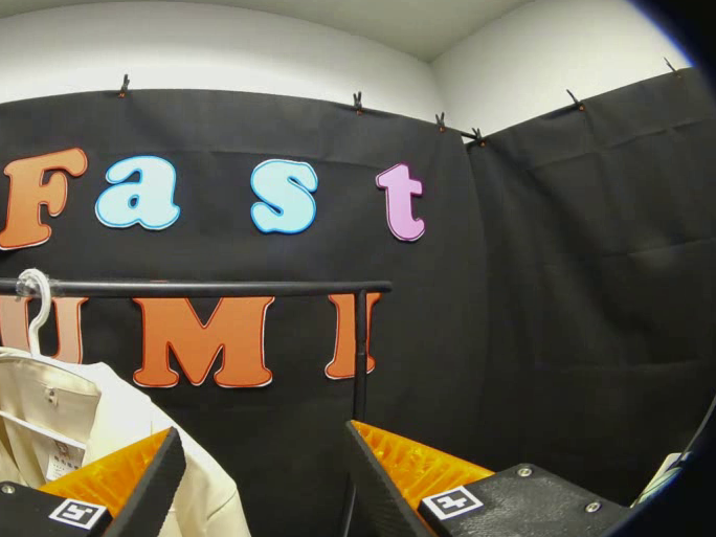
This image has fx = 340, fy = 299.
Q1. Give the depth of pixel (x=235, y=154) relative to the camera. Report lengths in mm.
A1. 876

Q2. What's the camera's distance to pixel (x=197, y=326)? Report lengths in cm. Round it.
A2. 77

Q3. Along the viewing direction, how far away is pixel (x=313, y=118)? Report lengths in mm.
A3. 1038

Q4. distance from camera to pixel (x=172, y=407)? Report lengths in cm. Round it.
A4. 71

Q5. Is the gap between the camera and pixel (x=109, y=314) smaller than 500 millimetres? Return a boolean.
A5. false

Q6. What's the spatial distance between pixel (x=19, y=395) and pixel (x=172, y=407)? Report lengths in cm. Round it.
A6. 58

